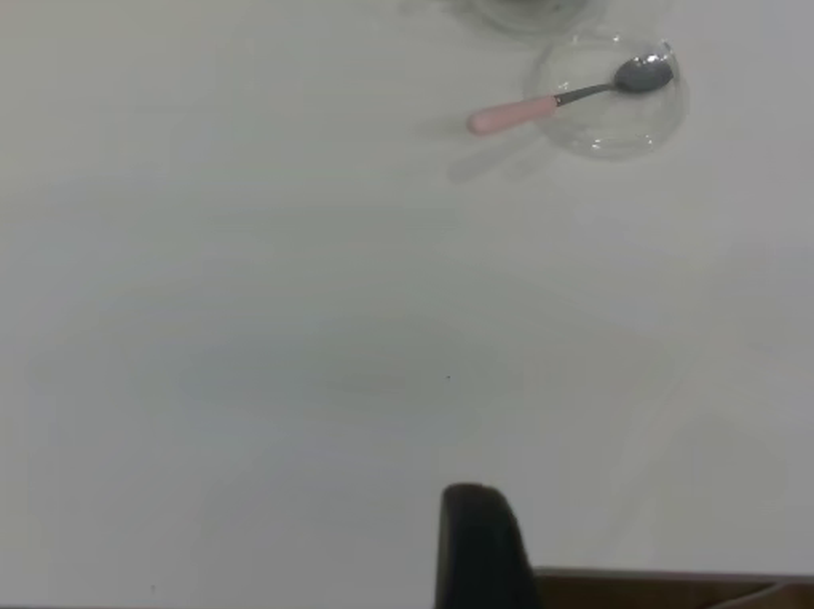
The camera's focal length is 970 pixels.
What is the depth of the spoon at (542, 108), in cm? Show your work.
Real size ≈ 12.4 cm
Edges: (471, 132), (671, 65)
Size in the image = √((671 − 471)² + (132 − 65)²) = 211 px
Depth = focal length × real size / size in the image = 970 × 12.4 / 211 = 57.0 cm
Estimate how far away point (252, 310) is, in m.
0.523
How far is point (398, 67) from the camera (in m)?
0.585
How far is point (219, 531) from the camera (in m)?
0.475
